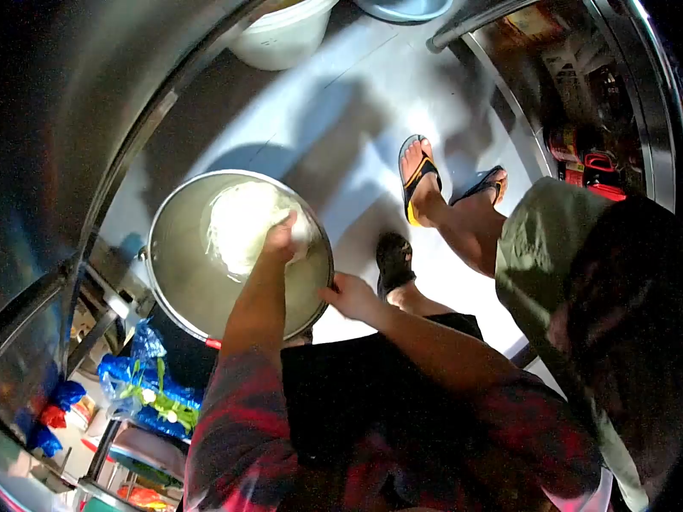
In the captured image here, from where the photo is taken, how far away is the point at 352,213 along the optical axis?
2.424ft

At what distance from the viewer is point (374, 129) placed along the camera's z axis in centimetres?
65.3

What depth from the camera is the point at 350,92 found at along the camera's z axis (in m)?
0.600

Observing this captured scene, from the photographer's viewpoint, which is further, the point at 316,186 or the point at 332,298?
the point at 316,186

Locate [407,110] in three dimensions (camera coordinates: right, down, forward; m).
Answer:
(0.188, -0.405, 0.637)

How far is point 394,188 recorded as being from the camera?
0.723 meters

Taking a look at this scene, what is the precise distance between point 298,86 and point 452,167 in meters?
0.508

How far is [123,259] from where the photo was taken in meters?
0.688

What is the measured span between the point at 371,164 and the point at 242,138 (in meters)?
0.365

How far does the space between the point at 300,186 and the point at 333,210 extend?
115 mm

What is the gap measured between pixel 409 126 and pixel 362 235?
346 millimetres

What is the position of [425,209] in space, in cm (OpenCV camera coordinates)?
(22.3, -12.2, 66.4)

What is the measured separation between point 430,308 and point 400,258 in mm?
184

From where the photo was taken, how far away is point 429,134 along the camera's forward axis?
674 millimetres

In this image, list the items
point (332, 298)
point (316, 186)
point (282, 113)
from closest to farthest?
point (332, 298) → point (282, 113) → point (316, 186)

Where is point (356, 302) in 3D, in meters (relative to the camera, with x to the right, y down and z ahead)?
(0.024, 0.073, 0.410)

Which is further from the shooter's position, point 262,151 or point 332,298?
point 262,151

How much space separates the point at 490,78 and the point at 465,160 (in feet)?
1.056

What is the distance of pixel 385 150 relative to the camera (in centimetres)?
68.1

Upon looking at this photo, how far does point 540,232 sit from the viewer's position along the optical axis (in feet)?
0.769

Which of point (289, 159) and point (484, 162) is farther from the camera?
point (484, 162)

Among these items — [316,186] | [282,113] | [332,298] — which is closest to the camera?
[332,298]

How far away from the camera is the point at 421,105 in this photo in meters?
0.639
